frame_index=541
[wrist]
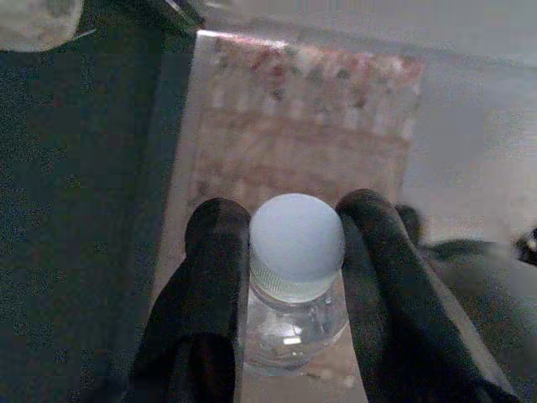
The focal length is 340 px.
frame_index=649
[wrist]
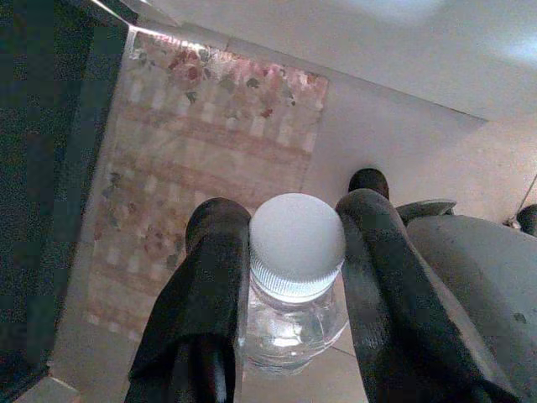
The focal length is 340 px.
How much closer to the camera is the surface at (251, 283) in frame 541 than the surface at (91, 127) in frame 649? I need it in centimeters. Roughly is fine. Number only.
62
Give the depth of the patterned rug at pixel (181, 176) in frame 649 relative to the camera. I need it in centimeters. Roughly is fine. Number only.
70
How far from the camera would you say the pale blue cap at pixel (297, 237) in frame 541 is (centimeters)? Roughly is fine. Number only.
9
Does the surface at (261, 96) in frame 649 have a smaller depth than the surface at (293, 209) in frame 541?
No.
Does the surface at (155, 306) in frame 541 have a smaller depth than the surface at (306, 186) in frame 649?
Yes.
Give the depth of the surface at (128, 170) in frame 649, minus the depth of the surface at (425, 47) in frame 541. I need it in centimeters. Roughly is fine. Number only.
13
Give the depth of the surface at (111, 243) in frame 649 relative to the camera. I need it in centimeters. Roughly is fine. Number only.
75
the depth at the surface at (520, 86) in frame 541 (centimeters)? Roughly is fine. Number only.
57
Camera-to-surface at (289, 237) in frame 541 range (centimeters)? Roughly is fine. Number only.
9
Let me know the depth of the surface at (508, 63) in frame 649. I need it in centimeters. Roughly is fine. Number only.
34
